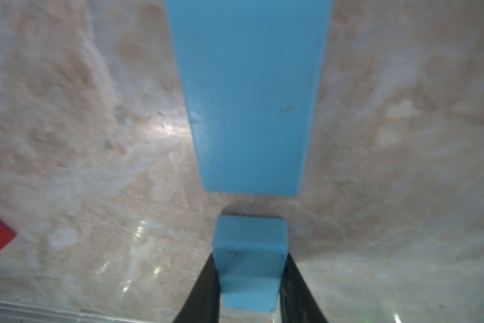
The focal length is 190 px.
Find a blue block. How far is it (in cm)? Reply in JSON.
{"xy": [250, 241], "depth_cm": 7.3}
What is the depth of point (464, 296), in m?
0.105
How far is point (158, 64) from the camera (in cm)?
5.3
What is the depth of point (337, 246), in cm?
9.1
